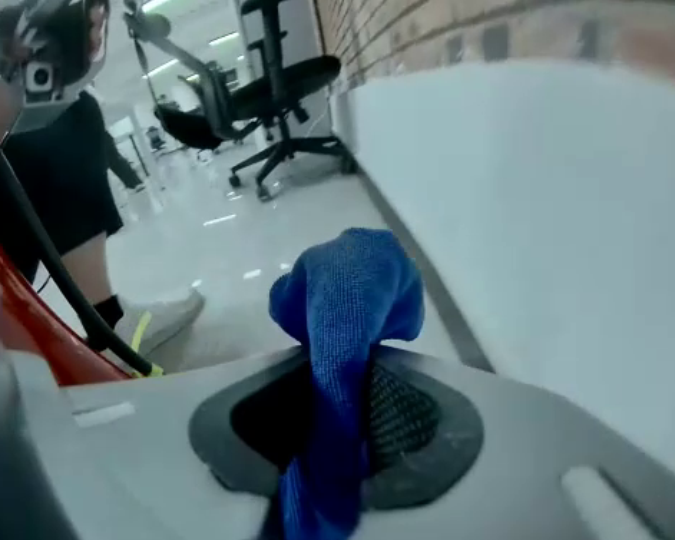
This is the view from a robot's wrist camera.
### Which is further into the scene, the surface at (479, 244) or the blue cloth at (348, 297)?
The surface at (479, 244)

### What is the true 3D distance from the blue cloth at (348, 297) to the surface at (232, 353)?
33.1 centimeters

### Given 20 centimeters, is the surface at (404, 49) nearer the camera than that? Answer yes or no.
No

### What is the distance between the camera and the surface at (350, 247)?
10.0 centimeters

